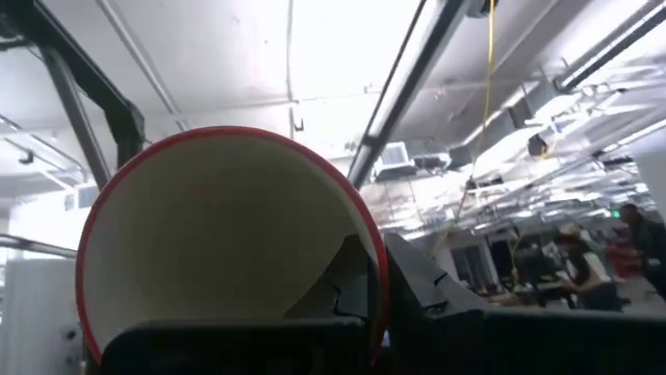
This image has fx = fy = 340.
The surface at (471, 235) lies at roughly 4.522 m from the camera.
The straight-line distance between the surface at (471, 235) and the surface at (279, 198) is 4.827 m.
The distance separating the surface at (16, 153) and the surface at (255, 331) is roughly 3.849 m.
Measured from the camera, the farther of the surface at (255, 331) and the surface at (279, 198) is the surface at (279, 198).
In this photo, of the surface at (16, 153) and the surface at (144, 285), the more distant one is the surface at (16, 153).
